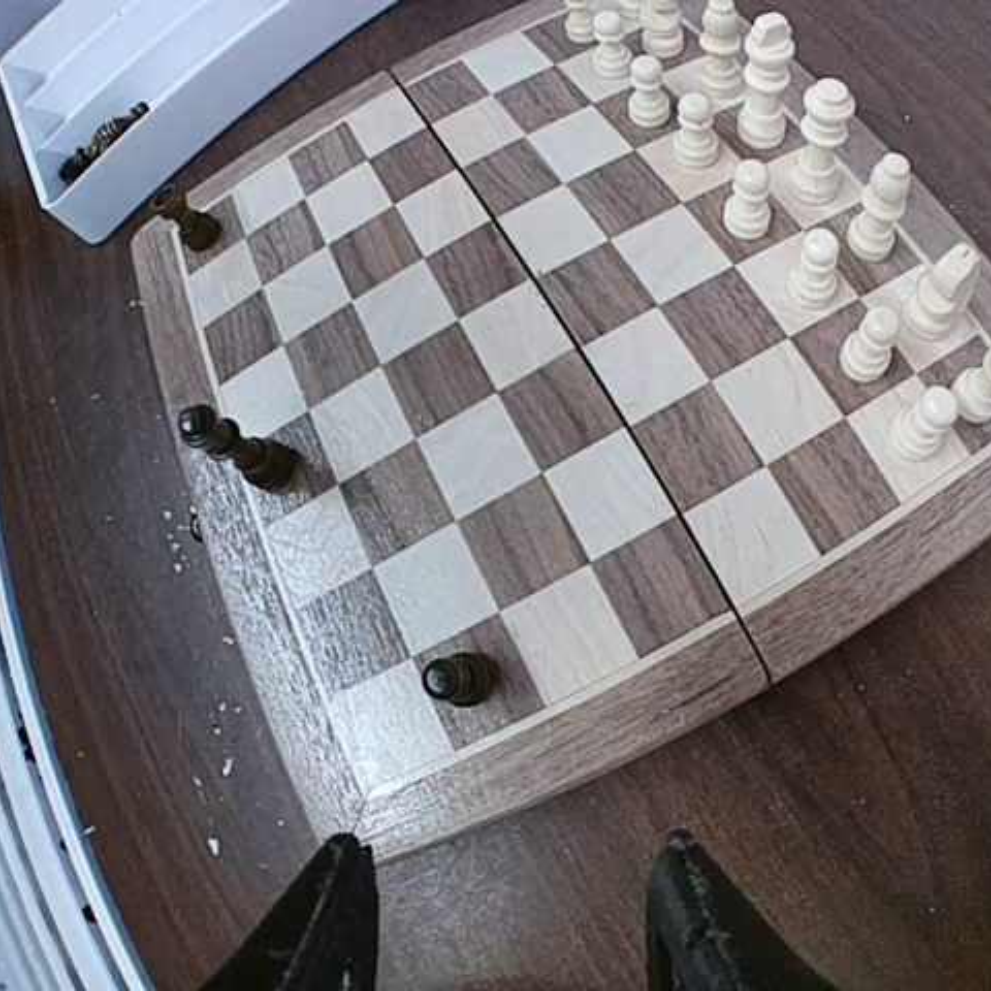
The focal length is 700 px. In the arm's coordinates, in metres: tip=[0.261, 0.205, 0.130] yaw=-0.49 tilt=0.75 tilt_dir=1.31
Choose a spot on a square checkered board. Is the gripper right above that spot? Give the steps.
Square checkered board: at (475, 504)
Spot straight below the gripper: (581, 791)
Gap right in the picture ≈ -0.028 m
Gap up in the picture ≈ 0.085 m
Picture right, in the arm's axes = (cos(yaw), sin(yaw)) = (cos(-0.49), sin(-0.49)) = (0.882, -0.471)
Picture up, in the arm's axes = (-sin(yaw), cos(yaw)) = (0.471, 0.882)
Move = gap right * picture right + gap up * picture up = -0.028 * (0.882, -0.471) + 0.085 * (0.471, 0.882) = (0.015, 0.088) m
Goal = tip + move = (0.261, 0.205) + (0.015, 0.088) = (0.276, 0.293) m
Length of the move = sqrt(0.015^2 + 0.088^2) = 0.089 m
Lined up (within 0.02 m)? 0.089 >= 0.02, so no
